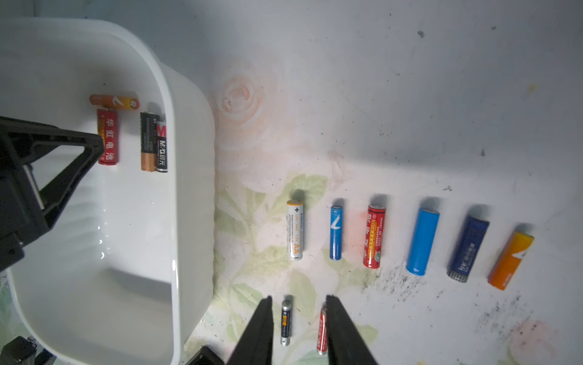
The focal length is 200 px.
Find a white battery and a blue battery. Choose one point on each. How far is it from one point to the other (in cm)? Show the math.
White battery: pixel (294, 204), depth ≈ 17.1 cm
Blue battery: pixel (428, 217), depth ≈ 15.4 cm
Difference in the image plane ≈ 10.1 cm
Depth difference = 17.1 − 15.4 = 1.7 cm
Distance = √(difference in the image plane² + depth difference²) = √(10.1² + 1.7²) = 10.2 cm
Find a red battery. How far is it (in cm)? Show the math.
Position in the image: (375, 217)
Edges: (370, 268), (377, 206)
Apparent span = √((377 − 370)² + (268 − 206)²) = 62 px
Physical span ≈ 4.8 cm
Distance = focal length × physical span ÷ apparent span = 200 × 4.8 ÷ 62 = 15.5 cm
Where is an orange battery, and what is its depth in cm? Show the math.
Position in the image: (521, 241)
Edges: (495, 287), (524, 234)
Apparent span = √((524 − 495)² + (287 − 234)²) = 60 px
Physical span ≈ 4.3 cm
Distance = focal length × physical span ÷ apparent span = 200 × 4.3 ÷ 60 = 14.3 cm
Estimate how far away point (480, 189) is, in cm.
15.4
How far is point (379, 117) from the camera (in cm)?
15.9
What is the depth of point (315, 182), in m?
0.177
